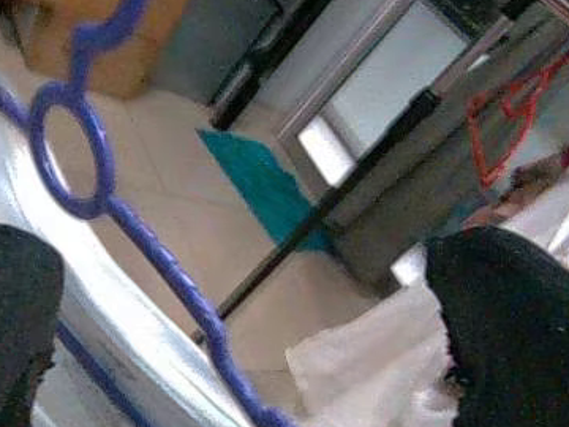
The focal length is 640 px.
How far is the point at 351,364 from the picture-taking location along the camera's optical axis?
2.848 feet

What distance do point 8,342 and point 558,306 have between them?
6.6cm

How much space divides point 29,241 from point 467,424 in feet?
0.223

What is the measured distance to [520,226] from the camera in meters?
0.776

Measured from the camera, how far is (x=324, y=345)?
0.904 metres

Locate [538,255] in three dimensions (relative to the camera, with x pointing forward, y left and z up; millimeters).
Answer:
(90, -34, -6)

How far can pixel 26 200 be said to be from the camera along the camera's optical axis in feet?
0.723

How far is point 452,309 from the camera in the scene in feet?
0.334

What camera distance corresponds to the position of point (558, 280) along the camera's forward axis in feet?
0.273

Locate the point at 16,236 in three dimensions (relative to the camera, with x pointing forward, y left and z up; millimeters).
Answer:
(88, 39, -3)

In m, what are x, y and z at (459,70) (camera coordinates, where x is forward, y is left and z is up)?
(0.812, -0.212, 0.176)

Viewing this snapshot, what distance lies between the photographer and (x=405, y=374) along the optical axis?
74.7 centimetres

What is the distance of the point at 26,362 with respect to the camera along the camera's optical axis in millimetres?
77

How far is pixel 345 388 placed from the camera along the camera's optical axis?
84.5 centimetres
